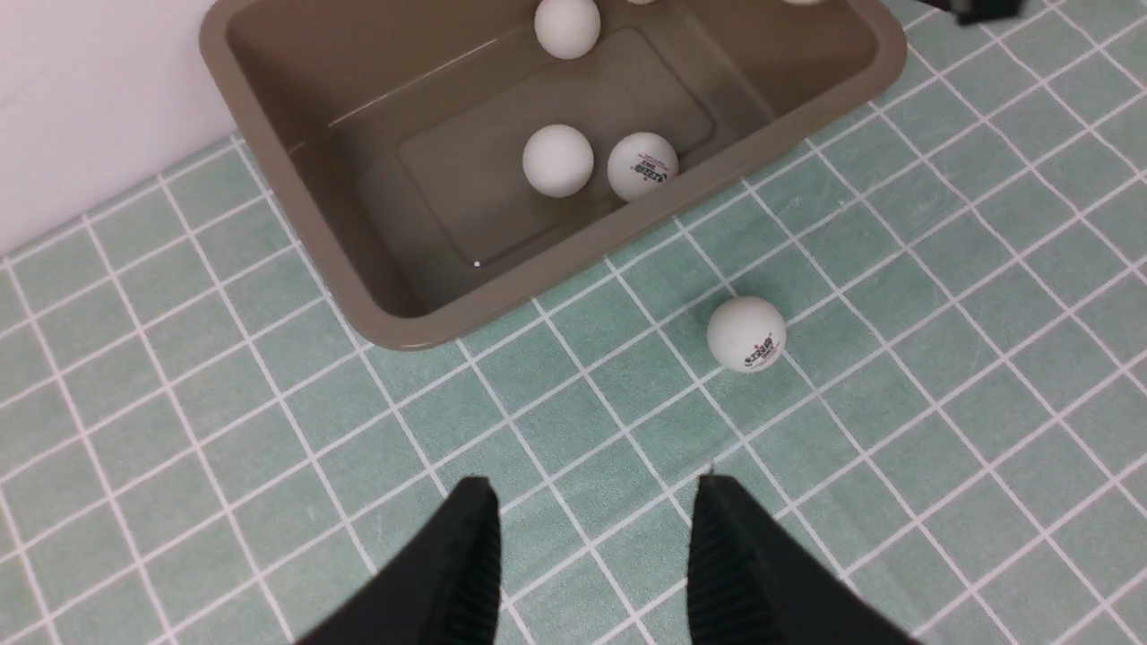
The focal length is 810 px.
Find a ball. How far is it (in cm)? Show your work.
Location: (746, 323)
Edges: (707, 335), (786, 335)
Size in the image = 786 − 707 = 79 px
Real size ≈ 3.9 cm
Depth = focal length × real size ÷ size in the image = 810 × 3.9 ÷ 79 = 40.0 cm
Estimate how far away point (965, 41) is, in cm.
51.3
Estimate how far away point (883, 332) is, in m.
0.441
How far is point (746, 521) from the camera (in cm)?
9.8
